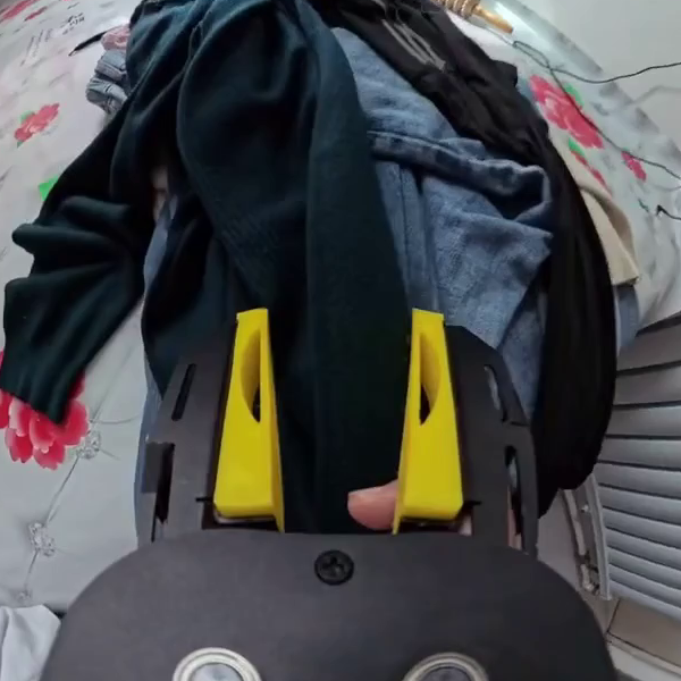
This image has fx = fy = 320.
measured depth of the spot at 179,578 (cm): 4.3
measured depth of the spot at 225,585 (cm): 4.3
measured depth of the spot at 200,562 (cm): 4.5
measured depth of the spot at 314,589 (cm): 4.4
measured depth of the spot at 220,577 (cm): 4.4
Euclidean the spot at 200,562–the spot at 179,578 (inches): 0.2
